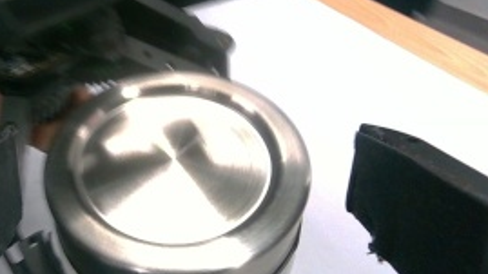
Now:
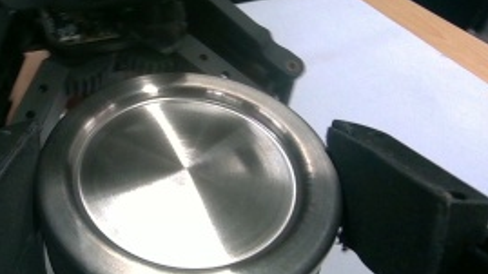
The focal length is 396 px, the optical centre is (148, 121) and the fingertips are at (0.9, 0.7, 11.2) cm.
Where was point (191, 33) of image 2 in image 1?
[129, 34]
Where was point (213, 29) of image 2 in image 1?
[144, 25]
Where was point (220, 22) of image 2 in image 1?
[151, 18]
